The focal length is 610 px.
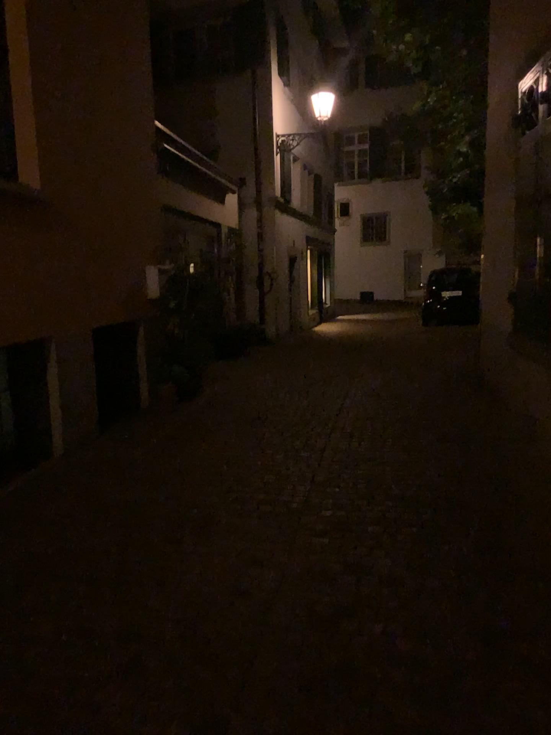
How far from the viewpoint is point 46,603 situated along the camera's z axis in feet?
9.07

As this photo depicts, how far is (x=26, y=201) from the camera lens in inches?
171

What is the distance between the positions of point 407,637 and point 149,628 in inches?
42.1

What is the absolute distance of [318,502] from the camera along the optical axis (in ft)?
12.9

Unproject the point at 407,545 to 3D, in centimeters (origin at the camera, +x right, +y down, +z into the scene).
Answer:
(71, 100, 327)

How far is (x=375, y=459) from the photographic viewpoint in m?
4.77

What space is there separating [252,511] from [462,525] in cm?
125

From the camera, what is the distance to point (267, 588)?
2881mm

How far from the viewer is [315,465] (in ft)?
15.3

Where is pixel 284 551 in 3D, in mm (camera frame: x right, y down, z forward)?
(52, 1023, 3254)

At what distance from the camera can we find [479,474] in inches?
171

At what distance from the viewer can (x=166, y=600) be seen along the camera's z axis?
9.12ft

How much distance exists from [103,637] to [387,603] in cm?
123

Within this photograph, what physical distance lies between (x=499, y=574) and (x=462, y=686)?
0.88 m

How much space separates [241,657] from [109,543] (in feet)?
4.09

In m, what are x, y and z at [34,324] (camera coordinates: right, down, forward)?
(-1.77, -0.26, 4.50)

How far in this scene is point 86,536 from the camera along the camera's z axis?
3.42 meters
